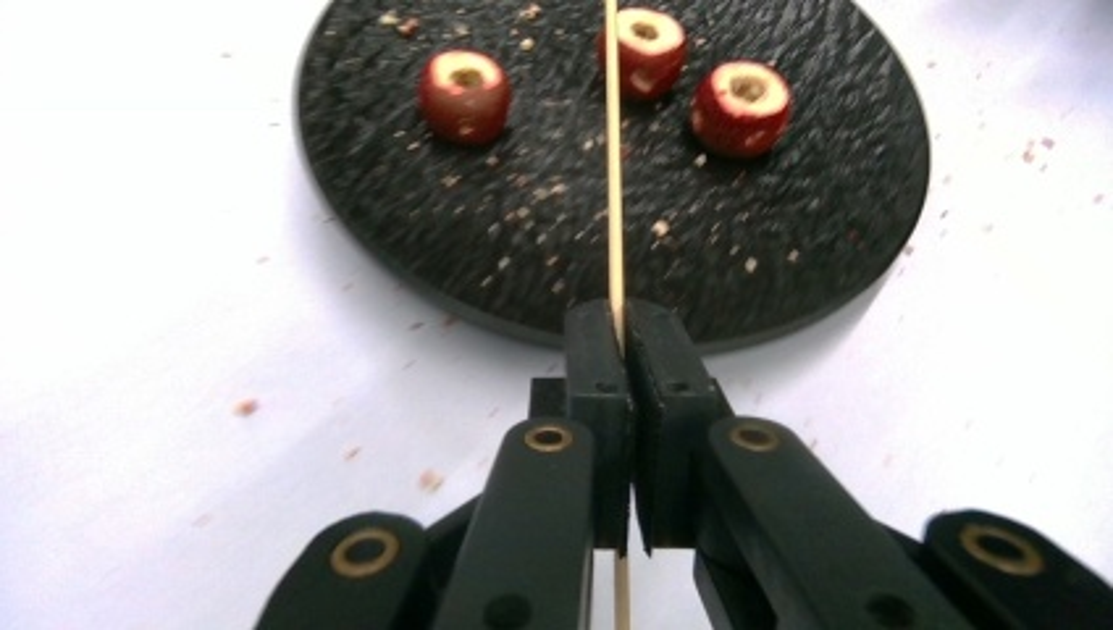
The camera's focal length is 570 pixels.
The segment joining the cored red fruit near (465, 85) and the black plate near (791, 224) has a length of 11.2 cm.
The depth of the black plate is 17.7 cm.
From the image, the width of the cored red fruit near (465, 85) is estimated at 2.9 cm.
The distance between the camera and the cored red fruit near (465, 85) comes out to 18.2 cm.
